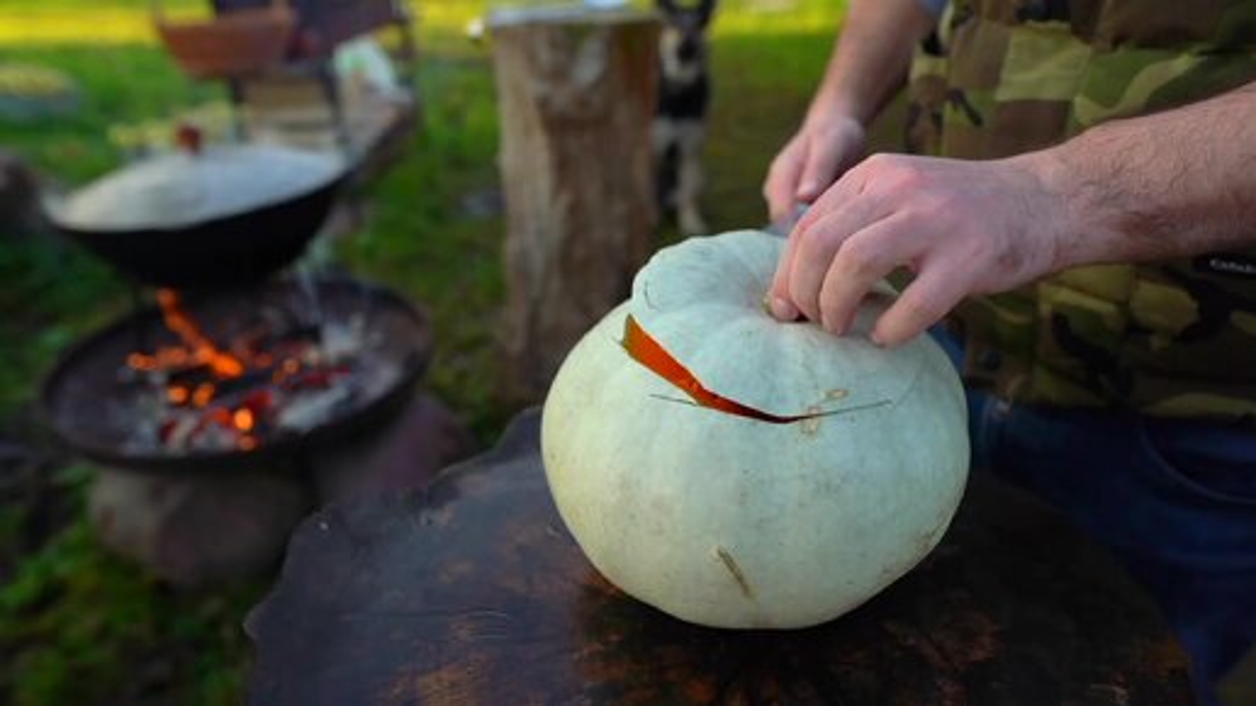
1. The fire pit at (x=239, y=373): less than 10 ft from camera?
yes
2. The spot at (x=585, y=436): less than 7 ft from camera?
yes
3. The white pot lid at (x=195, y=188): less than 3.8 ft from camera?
no
